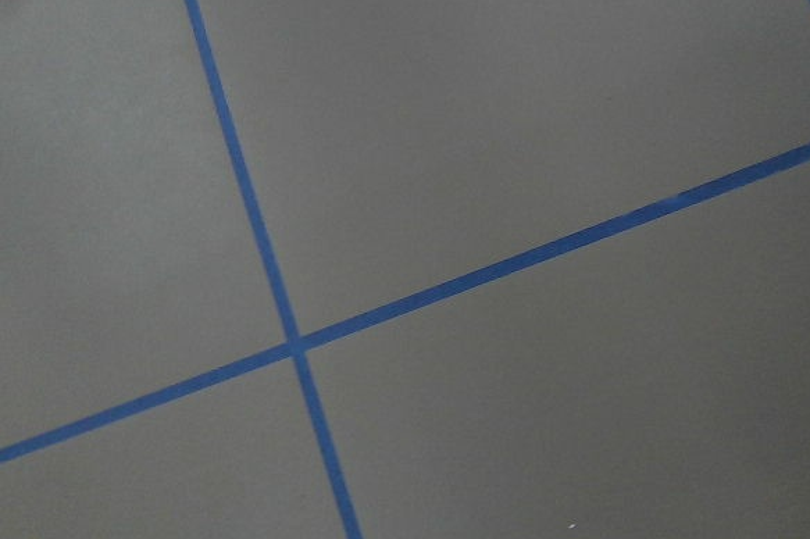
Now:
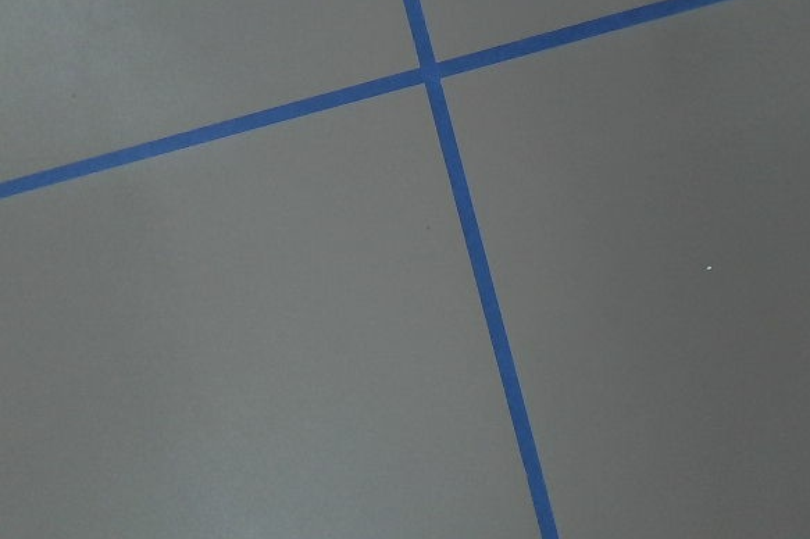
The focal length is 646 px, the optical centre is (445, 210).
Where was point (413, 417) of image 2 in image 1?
out of view
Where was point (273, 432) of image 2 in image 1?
out of view
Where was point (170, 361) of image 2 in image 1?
out of view
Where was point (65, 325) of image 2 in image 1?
out of view
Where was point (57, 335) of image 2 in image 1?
out of view
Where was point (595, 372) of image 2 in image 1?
out of view
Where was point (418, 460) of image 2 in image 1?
out of view
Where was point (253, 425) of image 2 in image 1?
out of view
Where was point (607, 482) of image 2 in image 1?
out of view
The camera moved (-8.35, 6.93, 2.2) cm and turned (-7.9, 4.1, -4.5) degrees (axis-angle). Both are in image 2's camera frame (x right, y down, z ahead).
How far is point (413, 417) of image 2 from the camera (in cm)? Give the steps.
In image 1: out of view, so can't triangulate
Depth ≈ 40.0 cm
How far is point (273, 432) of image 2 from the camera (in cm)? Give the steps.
In image 1: out of view, so can't triangulate
Depth ≈ 40.6 cm
